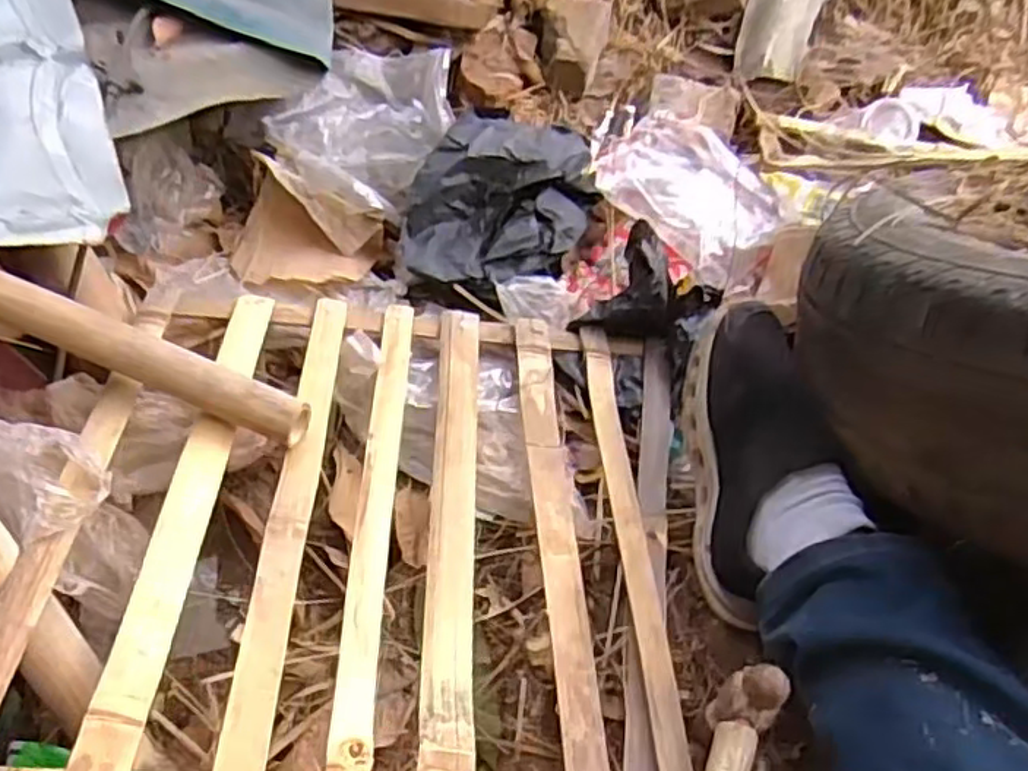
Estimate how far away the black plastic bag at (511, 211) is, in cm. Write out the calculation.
Opposite edges: (406, 197), (601, 197)
Real size ≈ 20.6 cm
Size in the image = 601 − 406 = 195 px
Focal length ≈ 820 px
Distance = focal length × real size ÷ size in the image = 820 × 20.6 ÷ 195 = 86.6 cm
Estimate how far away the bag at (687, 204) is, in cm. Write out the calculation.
Opposite edges: (605, 143), (756, 279)
Real size ≈ 21.9 cm
Size in the image = √((756 − 605)² + (279 − 143)²) = 203 px
Distance = focal length × real size ÷ size in the image = 820 × 21.9 ÷ 203 = 88.5 cm
